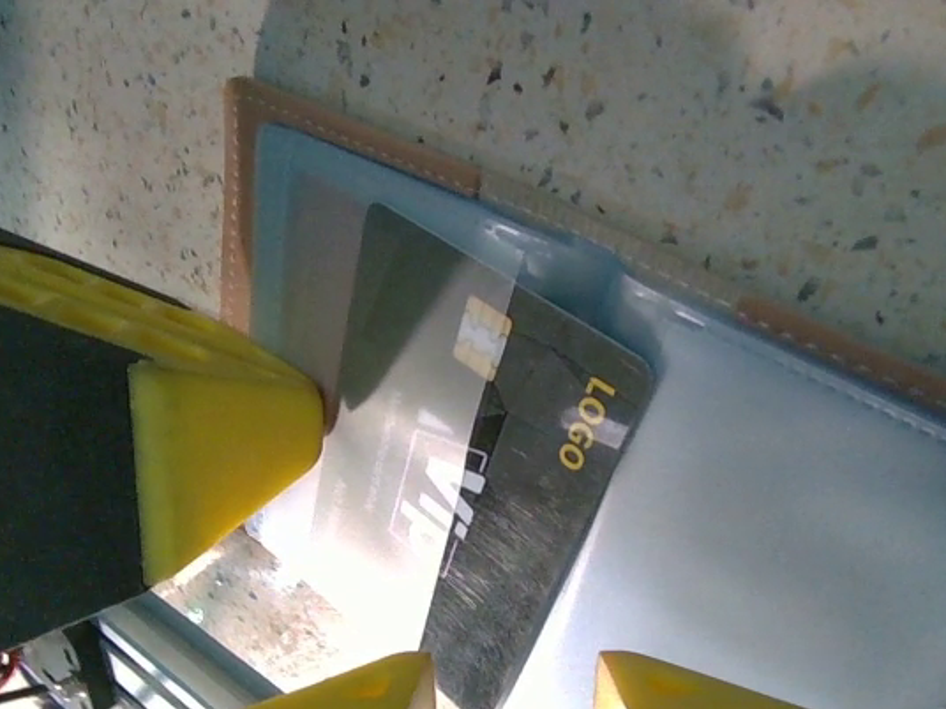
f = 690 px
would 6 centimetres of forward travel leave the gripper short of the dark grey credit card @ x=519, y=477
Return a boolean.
False
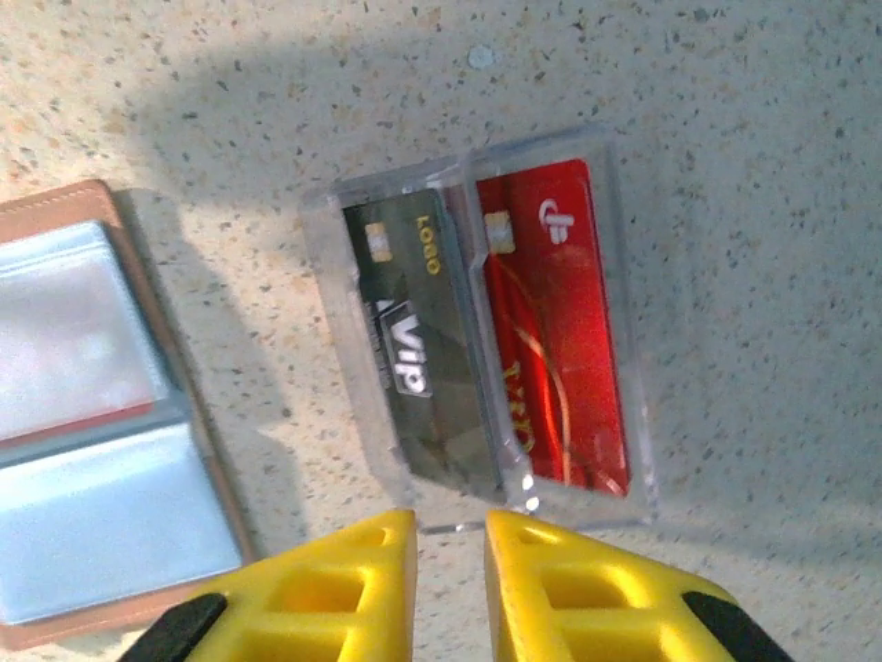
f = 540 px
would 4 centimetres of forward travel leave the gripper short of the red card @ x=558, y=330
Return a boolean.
True
